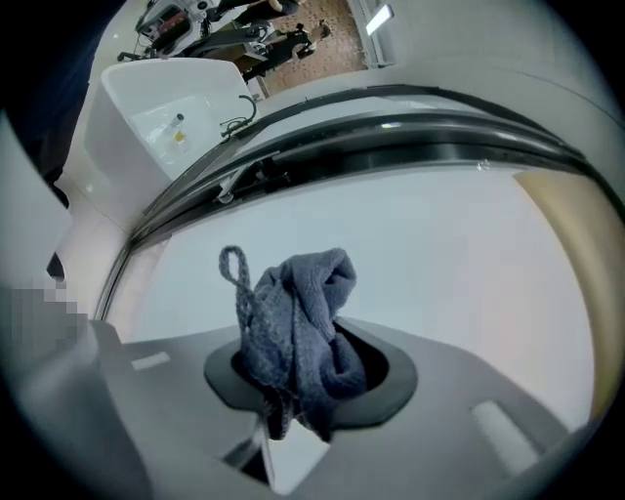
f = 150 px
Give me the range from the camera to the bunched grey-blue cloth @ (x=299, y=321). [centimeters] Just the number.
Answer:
7.7
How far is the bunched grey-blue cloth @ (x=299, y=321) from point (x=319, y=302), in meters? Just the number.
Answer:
0.016
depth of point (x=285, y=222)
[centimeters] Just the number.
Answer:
20.8
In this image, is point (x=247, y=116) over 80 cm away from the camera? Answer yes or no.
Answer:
Yes
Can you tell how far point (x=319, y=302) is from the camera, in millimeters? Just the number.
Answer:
84
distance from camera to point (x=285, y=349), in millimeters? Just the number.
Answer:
68
